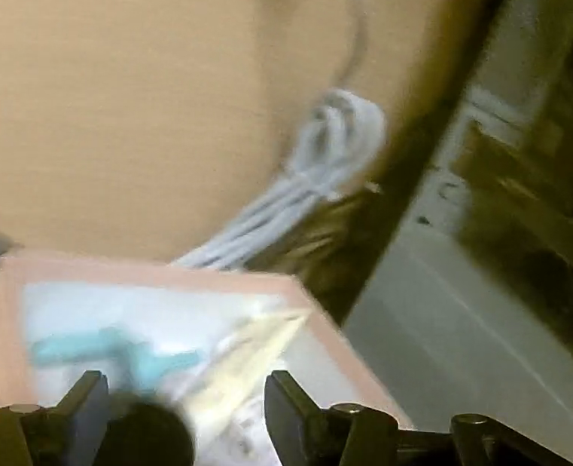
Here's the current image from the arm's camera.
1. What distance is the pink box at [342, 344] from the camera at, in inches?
Around 13.3 in.
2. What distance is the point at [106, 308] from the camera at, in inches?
Around 12.1 in.
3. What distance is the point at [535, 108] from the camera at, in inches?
Around 13.7 in.
